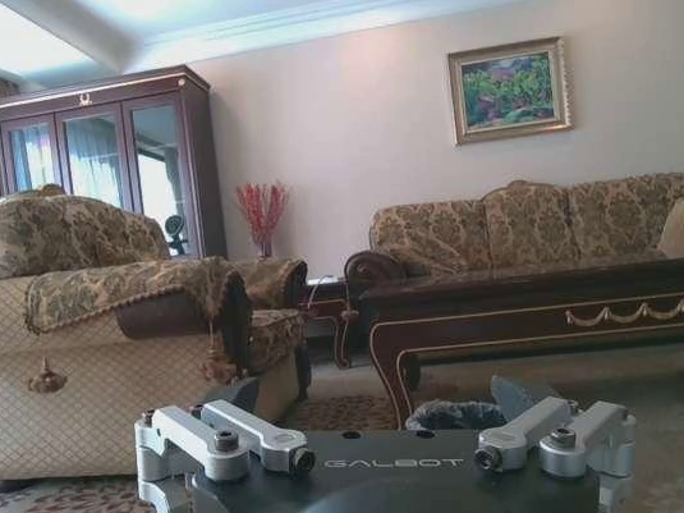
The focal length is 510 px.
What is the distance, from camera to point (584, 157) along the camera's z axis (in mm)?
3449

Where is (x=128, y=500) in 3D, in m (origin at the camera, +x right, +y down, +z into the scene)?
(-0.607, 0.696, 1.413)

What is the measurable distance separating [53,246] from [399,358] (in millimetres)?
1179

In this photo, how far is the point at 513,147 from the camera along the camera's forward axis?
3530 mm

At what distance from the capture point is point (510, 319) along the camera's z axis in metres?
1.533

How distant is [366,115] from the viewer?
3.695m

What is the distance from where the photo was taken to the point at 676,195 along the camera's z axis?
3.053 m

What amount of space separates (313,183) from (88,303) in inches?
99.42

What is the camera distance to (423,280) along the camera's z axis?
1.959m

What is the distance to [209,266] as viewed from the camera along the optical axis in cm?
139.6

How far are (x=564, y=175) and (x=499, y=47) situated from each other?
1.005 m

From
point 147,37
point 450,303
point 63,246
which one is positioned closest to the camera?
point 450,303

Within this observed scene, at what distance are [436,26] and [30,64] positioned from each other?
9.645 ft

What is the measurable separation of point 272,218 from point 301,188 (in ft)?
1.012

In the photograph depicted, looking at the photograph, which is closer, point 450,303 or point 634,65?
point 450,303

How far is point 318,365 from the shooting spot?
3.097m

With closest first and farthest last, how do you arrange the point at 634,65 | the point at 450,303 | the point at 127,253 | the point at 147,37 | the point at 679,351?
1. the point at 450,303
2. the point at 127,253
3. the point at 679,351
4. the point at 634,65
5. the point at 147,37

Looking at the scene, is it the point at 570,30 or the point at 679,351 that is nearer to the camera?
the point at 679,351

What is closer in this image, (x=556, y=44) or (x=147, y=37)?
(x=556, y=44)

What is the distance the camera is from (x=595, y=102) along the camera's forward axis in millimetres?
3441

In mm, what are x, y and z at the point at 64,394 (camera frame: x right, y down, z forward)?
(-847, 423, 1532)

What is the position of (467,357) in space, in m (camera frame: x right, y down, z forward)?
(0.664, 0.536, 2.639)

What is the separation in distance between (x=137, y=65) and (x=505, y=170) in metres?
2.916
